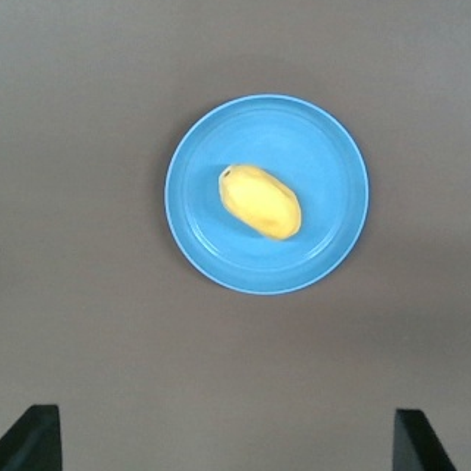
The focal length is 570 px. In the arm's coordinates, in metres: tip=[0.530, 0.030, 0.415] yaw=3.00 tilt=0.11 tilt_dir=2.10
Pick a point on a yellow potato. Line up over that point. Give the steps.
Yellow potato: pixel (254, 194)
Spot straight below the gripper: (226, 201)
Gap right in the image ≈ 0.025 m
Gap up in the image ≈ 0.007 m
Image right, in the arm's axes = (cos(yaw), sin(yaw)) = (cos(3.00), sin(3.00)) = (-0.990, 0.141)
Image up, in the arm's axes = (-sin(yaw), cos(yaw)) = (-0.141, -0.990)
Move = gap right × image right + gap up × image up = 0.025 × (-0.990, 0.141) + 0.007 × (-0.141, -0.990) = (-0.026, -0.003) m
New position = tip + move = (0.530, 0.030) + (-0.026, -0.003) = (0.504, 0.027) m
Length of the move = √((-0.026)² + (-0.003)²) = 0.026 m
Lined up to begin with (within 0.02 m)? 0.026 ≥ 0.02, so no
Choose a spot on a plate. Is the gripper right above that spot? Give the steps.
Plate: pixel (276, 132)
Spot straight below the gripper: (226, 201)
Gap right in the image ≈ 0.050 m
Gap up in the image ≈ 0.059 m
Image right, in the arm's axes = (cos(yaw), sin(yaw)) = (cos(3.00), sin(3.00)) = (-0.990, 0.141)
Image up, in the arm's axes = (-sin(yaw), cos(yaw)) = (-0.141, -0.990)
Move = gap right × image right + gap up × image up = 0.050 × (-0.990, 0.141) + 0.059 × (-0.141, -0.990) = (-0.058, -0.051) m
New position = tip + move = (0.530, 0.030) + (-0.058, -0.051) = (0.472, -0.021) m
Length of the move = √((-0.058)² + (-0.051)²) = 0.077 m
Lined up (within 0.02 m)? 0.077 ≥ 0.02, so no
